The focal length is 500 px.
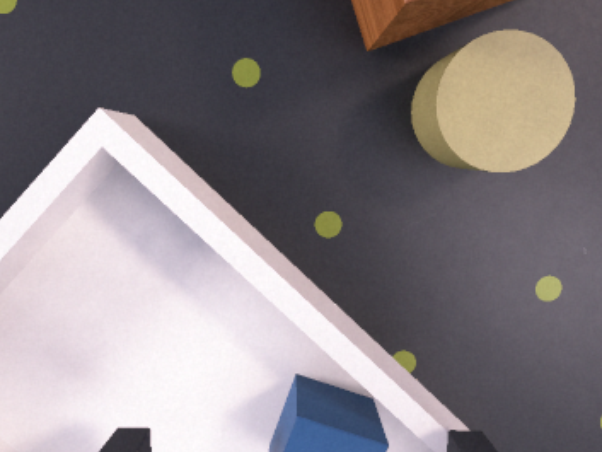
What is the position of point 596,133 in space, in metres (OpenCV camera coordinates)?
(0.087, -0.027, 0.149)

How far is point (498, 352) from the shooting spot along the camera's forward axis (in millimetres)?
159

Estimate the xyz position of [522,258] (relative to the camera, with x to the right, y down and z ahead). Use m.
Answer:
(0.068, 0.010, 0.155)

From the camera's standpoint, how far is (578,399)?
162 mm

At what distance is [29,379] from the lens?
153mm

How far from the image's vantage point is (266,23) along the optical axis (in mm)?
142

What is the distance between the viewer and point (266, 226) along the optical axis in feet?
0.496

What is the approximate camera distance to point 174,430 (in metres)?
0.157

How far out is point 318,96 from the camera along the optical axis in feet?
0.478

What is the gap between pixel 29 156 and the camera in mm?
146
